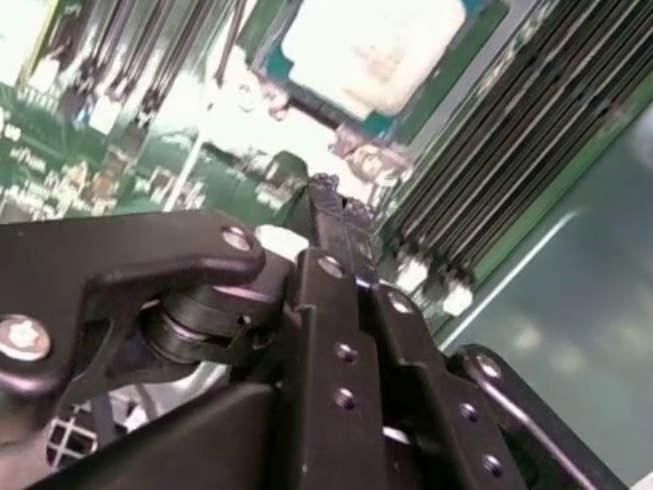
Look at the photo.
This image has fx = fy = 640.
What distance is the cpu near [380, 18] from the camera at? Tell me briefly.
In camera coordinates, the cpu near [380, 18] has a depth of 188 mm.

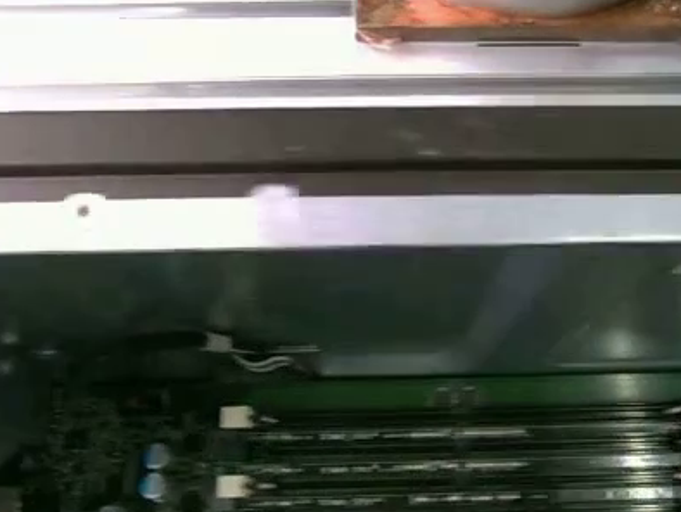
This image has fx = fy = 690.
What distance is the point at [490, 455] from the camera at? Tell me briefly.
In camera coordinates, the point at [490, 455] has a depth of 214 mm.

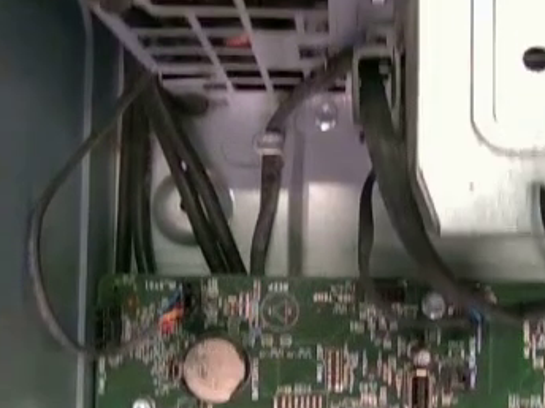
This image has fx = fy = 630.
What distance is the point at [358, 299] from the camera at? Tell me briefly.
In camera coordinates, the point at [358, 299] has a depth of 203 mm.

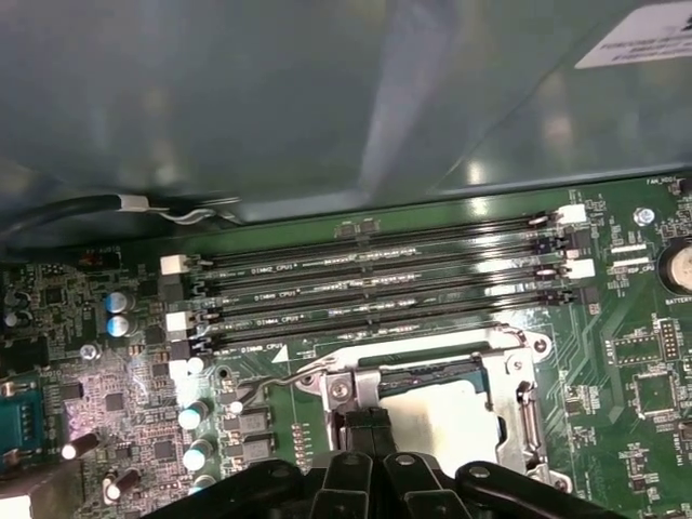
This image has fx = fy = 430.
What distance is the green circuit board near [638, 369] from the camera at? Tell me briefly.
In camera coordinates, the green circuit board near [638, 369] has a depth of 173 mm.

